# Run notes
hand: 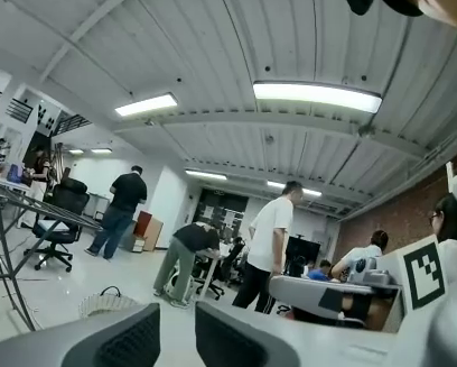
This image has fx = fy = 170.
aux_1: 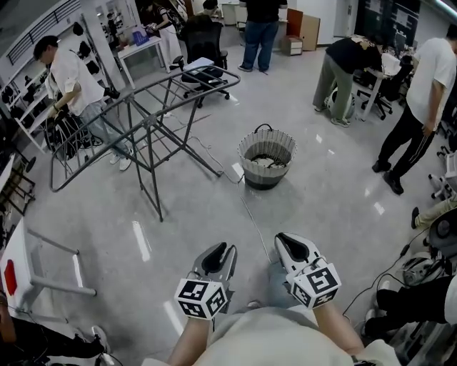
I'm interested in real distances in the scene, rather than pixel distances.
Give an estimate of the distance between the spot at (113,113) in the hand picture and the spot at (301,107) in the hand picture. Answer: Looks like 3.63 m.
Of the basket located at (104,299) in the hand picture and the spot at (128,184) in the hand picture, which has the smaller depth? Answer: The basket located at (104,299) in the hand picture sits closer.
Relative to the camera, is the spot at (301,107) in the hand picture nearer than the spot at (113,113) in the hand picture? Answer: Yes
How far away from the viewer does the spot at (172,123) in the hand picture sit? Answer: About 3.00 m from the camera.
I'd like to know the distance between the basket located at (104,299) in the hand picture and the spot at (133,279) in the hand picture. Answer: Close to 1.43 m.
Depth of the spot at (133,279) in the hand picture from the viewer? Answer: The depth is 1.86 m.
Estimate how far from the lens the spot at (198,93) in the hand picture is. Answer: Approximately 2.46 m.
